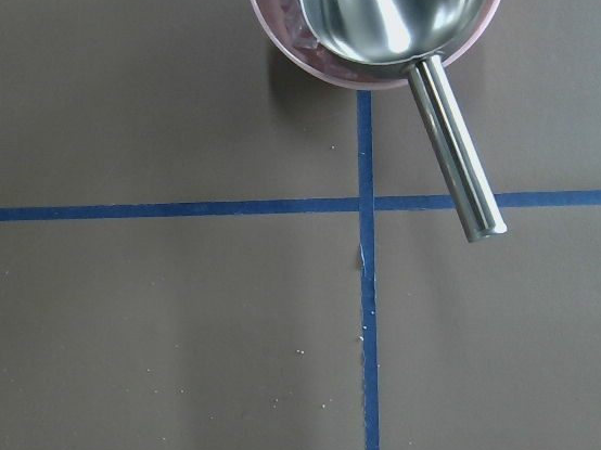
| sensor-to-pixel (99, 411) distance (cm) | 37.7 |
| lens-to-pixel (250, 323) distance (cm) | 36.5 |
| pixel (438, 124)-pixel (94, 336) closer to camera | pixel (438, 124) |
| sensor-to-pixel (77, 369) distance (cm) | 37.8 |
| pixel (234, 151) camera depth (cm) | 36.4 |
